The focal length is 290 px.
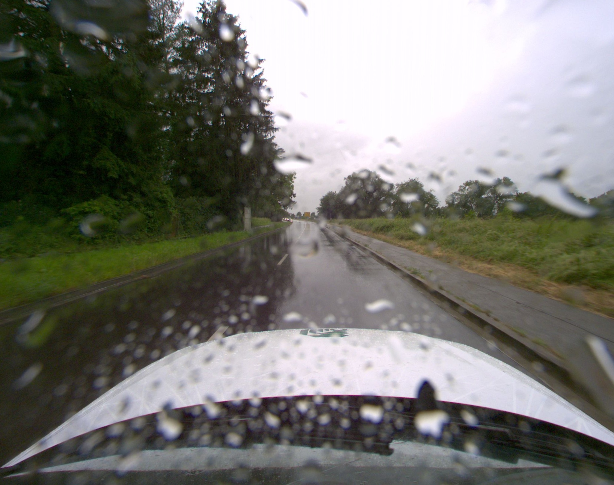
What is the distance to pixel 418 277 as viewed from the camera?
701 centimetres

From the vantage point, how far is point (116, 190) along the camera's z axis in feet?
53.3

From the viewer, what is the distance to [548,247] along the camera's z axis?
720cm

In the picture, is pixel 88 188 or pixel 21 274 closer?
pixel 21 274

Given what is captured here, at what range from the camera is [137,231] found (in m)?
16.0

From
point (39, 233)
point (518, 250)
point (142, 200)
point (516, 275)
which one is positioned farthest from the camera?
point (142, 200)

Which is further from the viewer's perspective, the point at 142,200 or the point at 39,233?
the point at 142,200

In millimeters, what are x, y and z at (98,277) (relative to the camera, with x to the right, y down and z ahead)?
(-4981, 798, 7320)

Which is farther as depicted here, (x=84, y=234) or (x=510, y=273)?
(x=84, y=234)

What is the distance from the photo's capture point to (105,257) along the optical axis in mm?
8700

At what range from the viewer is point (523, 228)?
1032 cm

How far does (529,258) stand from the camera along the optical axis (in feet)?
23.7

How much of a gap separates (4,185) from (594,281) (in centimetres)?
1983

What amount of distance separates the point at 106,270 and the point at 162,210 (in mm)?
10782

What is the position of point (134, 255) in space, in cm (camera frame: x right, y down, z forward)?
(-500, 34, 877)

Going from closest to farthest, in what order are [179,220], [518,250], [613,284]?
[613,284]
[518,250]
[179,220]

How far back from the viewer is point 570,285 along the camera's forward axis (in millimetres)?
5447

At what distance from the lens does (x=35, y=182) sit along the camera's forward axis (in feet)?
45.9

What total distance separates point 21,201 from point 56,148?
6.05 m

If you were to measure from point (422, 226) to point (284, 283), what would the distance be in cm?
1405

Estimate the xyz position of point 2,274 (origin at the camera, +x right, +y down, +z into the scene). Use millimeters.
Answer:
(-5766, 576, 5879)

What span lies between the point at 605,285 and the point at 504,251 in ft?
10.6

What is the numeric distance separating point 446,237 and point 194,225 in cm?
1788
